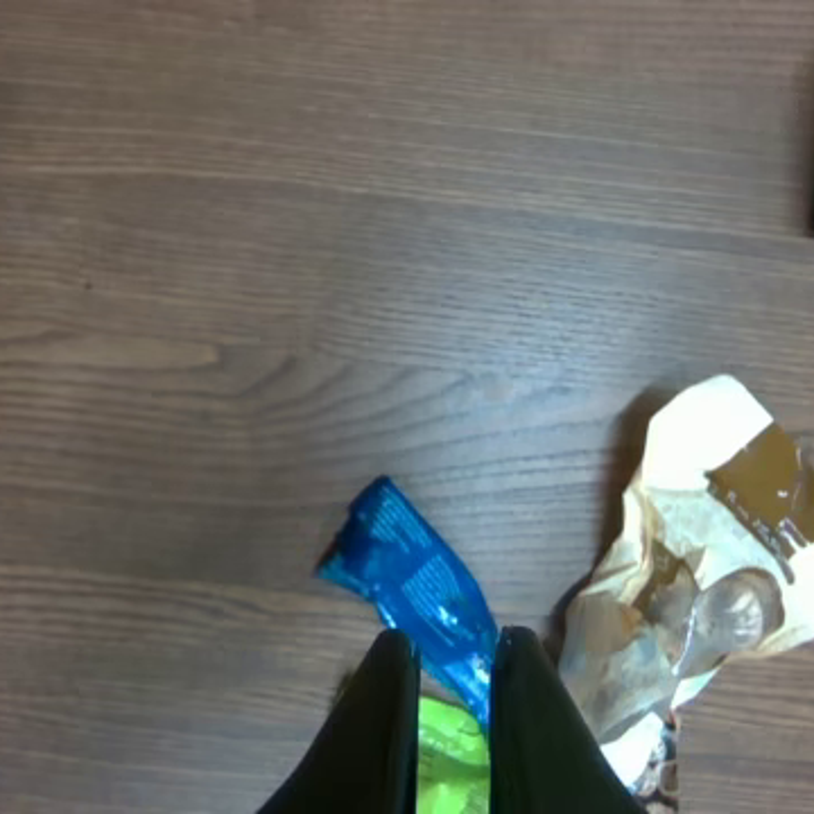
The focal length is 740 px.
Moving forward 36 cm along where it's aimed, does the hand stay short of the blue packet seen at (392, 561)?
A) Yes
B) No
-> B
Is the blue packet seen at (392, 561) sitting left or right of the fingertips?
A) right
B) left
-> B
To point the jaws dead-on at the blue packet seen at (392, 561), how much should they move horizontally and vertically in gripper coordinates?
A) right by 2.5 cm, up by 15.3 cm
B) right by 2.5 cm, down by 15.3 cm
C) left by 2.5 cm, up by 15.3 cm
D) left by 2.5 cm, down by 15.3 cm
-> D
